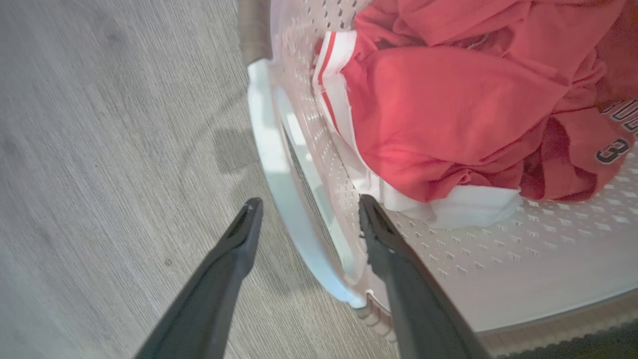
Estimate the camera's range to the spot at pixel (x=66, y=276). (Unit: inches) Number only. 12.8
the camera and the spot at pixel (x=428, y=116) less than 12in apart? yes
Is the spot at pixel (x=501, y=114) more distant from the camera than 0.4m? no
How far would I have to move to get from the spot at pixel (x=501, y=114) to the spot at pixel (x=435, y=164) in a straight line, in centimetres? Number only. 5.7
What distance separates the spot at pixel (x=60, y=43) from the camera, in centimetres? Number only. 25.1
